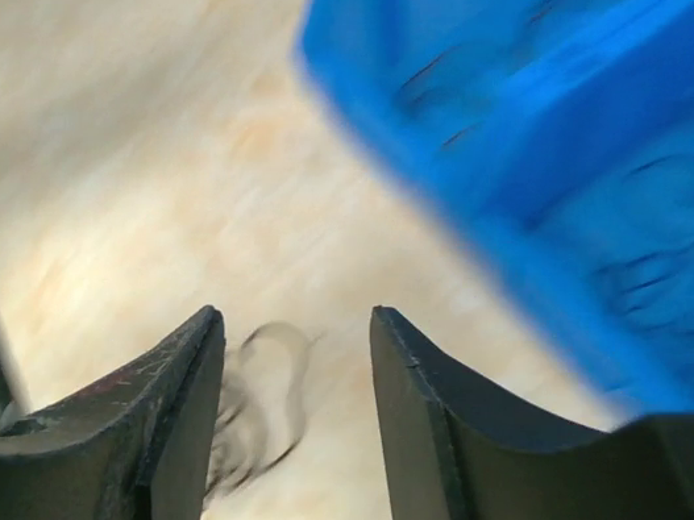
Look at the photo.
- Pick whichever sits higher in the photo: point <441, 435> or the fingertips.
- the fingertips
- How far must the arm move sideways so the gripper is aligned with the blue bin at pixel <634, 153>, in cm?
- right 19.6 centimeters
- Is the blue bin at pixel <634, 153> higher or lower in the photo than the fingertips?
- higher
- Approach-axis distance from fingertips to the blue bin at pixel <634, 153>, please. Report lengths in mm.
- approximately 178 millimeters
